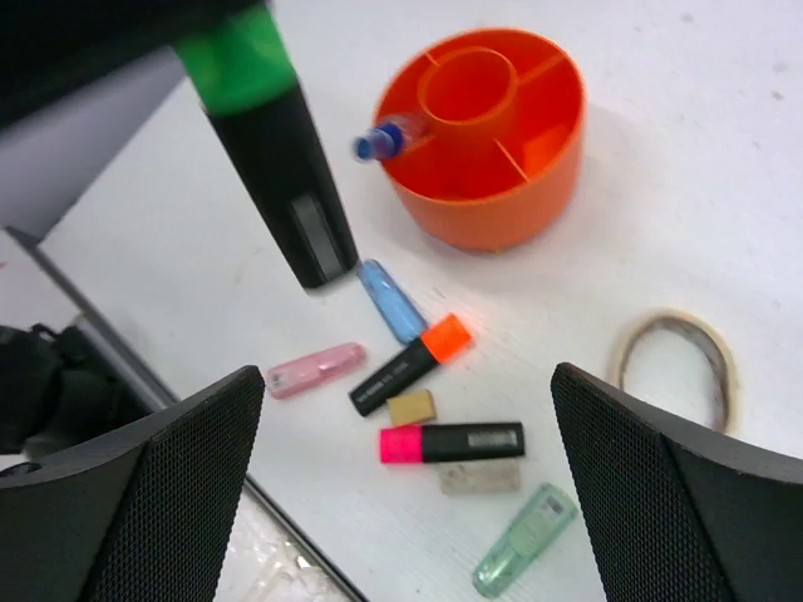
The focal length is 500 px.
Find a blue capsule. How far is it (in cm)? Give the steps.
Pixel: (392, 302)
Opposite edges: (376, 309), (400, 291)
Span in pixels = sqrt((400 - 376)^2 + (309 - 291)^2) = 30 px
Real span ≈ 2.5 cm
Depth = focal length * real span / span in pixels = 500 * 2.5 / 30 = 41.7 cm
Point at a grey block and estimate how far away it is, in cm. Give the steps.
Pixel: (479, 477)
Opposite edges: (441, 480), (520, 476)
Span in pixels = sqrt((520 - 441)^2 + (480 - 476)^2) = 79 px
Real span ≈ 5.5 cm
Depth = focal length * real span / span in pixels = 500 * 5.5 / 79 = 34.8 cm
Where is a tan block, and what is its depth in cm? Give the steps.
Pixel: (413, 406)
Opposite edges: (389, 412), (433, 404)
Span in pixels = sqrt((433 - 389)^2 + (412 - 404)^2) = 45 px
Real span ≈ 3.3 cm
Depth = focal length * real span / span in pixels = 500 * 3.3 / 45 = 36.7 cm
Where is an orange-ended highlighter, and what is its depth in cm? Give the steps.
Pixel: (413, 364)
Opposite edges: (354, 403), (466, 326)
Span in pixels = sqrt((466 - 354)^2 + (403 - 326)^2) = 136 px
Real span ≈ 10.5 cm
Depth = focal length * real span / span in pixels = 500 * 10.5 / 136 = 38.6 cm
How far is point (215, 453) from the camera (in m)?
0.114
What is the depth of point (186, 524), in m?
0.100
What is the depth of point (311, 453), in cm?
38.9
